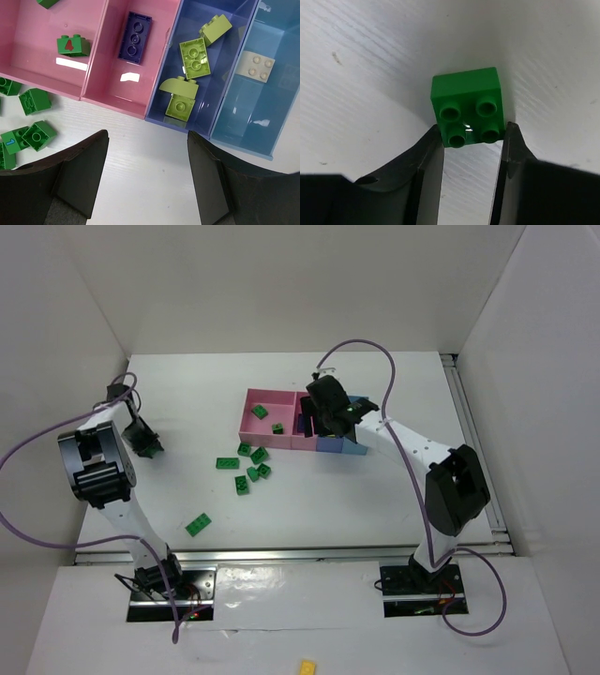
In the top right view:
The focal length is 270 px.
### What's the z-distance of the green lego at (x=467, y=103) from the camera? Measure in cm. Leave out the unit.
12.1

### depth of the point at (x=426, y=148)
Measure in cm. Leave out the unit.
10.9

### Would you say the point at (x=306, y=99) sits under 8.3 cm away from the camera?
no

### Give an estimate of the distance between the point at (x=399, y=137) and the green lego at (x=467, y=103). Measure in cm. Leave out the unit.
5.4

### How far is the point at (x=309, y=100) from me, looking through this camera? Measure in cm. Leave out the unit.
14.1

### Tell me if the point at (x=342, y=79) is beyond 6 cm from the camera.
yes

